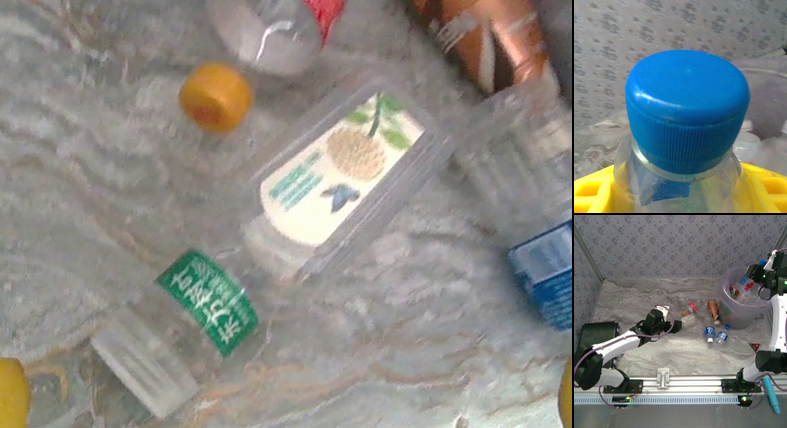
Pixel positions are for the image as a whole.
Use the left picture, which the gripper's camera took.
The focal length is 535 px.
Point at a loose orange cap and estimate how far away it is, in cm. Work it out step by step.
Location: (215, 97)
Opposite edges: (197, 126), (235, 69)
Size in pixels = sqrt((235 - 197)^2 + (126 - 69)^2) = 69 px
Real size ≈ 3.0 cm
Distance = focal length * real size / size in pixels = 535 * 3.0 / 69 = 23.3 cm
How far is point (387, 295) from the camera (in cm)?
26.0
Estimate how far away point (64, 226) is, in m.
0.224
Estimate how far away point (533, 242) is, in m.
0.257
